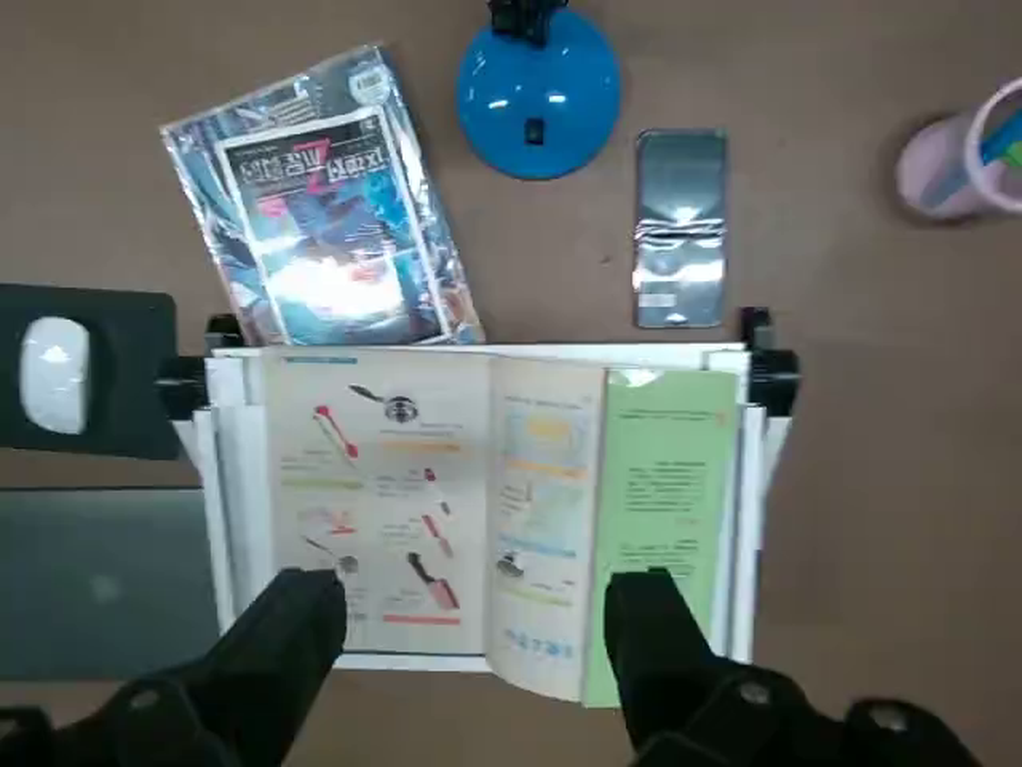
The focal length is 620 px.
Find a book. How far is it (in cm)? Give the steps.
Pixel: (473, 491)
Opposite edges: (268, 508), (717, 543)
Apparent size = sqrt((717 - 268)**2 + (543 - 508)**2) = 450 px
Actual size ~ 33.0 cm
Depth = focal length * actual size / apparent size = 620 * 33.0 / 450 = 45.5 cm
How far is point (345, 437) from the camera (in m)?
0.454
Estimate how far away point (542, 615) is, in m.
0.434
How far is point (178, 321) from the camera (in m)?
0.578
